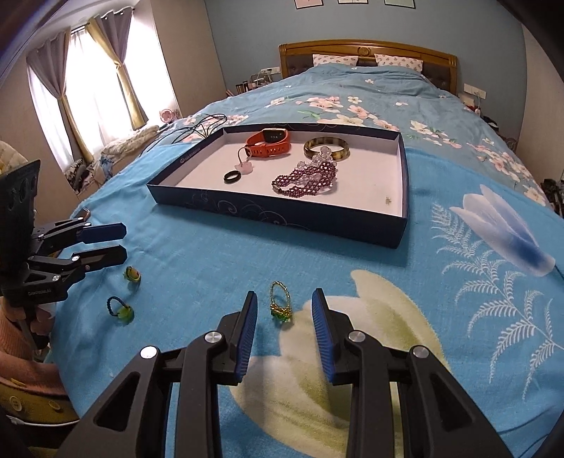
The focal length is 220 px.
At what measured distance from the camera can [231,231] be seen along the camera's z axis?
0.197 metres

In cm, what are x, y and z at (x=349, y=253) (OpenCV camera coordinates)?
(5.0, 0.7, 16.0)

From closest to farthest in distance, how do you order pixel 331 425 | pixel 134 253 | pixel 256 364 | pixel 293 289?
pixel 331 425
pixel 256 364
pixel 293 289
pixel 134 253

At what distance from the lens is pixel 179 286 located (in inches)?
6.42

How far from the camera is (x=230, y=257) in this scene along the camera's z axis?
176 mm

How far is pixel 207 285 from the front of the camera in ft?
0.527

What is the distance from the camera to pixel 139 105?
5.472 feet

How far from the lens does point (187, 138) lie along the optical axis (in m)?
0.762

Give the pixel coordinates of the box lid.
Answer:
[402, 166]

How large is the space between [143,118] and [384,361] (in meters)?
2.804

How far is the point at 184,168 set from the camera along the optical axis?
29.2 centimetres

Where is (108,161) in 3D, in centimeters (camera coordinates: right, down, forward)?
(-168.2, -79.0, 145.7)

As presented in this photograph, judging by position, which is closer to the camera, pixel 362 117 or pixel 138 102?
pixel 362 117

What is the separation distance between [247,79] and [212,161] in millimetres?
2682

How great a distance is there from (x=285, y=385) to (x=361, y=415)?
0.073m

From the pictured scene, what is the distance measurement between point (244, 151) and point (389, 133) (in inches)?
8.56

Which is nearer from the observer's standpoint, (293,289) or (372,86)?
(293,289)

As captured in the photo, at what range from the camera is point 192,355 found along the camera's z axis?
66 millimetres
